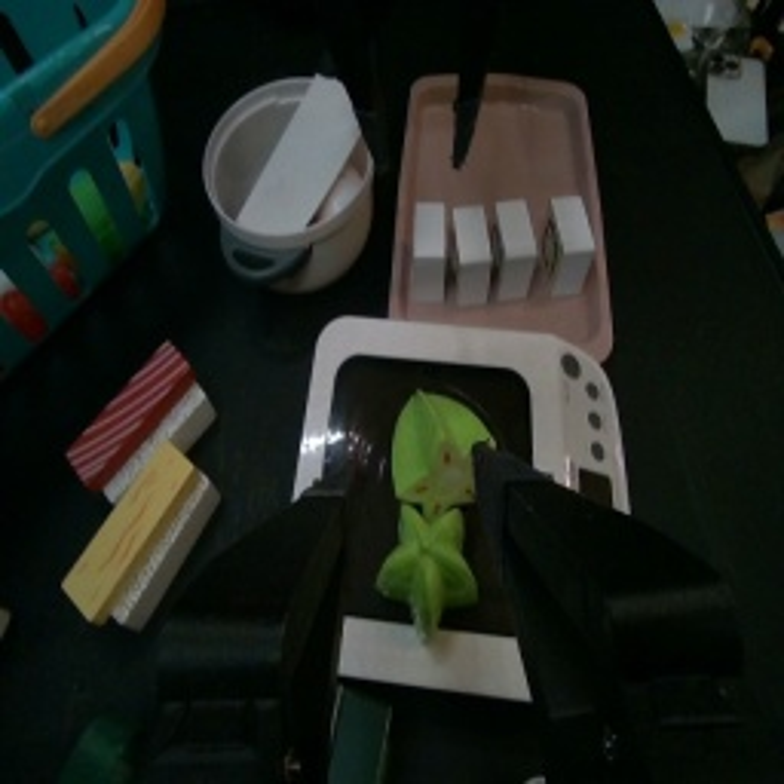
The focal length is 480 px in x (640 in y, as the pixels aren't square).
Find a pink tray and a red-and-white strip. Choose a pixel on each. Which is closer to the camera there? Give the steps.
Pink tray: at (531, 139), depth ≈ 41.2 cm
Red-and-white strip: at (117, 430), depth ≈ 28.6 cm
Depths: 28.6 < 41.2
Answer: red-and-white strip
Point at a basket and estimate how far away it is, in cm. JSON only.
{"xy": [81, 142], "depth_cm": 28.5}
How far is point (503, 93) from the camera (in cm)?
42.7
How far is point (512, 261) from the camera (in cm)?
32.8
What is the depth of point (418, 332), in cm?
31.3
